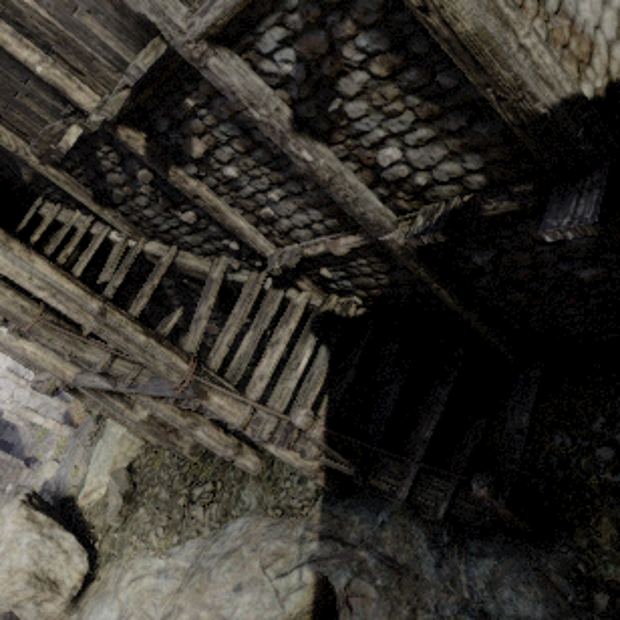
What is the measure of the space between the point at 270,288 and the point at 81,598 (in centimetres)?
906

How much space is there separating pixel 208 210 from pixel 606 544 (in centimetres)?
610

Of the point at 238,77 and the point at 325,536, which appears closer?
the point at 238,77

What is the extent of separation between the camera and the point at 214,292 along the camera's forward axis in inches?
384

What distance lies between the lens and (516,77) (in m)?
4.55

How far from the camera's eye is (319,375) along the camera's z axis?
344 inches

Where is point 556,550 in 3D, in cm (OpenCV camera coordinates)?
(268, 260, 704)

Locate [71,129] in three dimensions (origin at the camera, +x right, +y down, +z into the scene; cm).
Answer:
(-305, -232, 823)

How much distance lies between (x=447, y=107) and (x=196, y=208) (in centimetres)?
461

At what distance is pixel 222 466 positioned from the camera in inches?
500

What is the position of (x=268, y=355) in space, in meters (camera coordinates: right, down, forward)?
(-0.58, 0.63, 9.13)

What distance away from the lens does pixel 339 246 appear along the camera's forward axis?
7850 millimetres

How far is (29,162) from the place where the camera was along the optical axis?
9704mm

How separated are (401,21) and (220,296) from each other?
7.09m

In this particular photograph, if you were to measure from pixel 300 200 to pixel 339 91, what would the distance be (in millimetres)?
2001

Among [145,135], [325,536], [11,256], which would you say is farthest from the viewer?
[325,536]

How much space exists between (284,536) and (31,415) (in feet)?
81.5

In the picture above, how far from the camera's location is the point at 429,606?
776 cm

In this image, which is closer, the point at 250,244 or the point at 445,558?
the point at 445,558

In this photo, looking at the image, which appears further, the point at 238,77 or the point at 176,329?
the point at 176,329

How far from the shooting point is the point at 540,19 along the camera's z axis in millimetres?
4824

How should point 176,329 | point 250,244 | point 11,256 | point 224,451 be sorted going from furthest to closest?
point 176,329 > point 224,451 > point 250,244 > point 11,256

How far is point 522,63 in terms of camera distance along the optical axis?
4502 millimetres
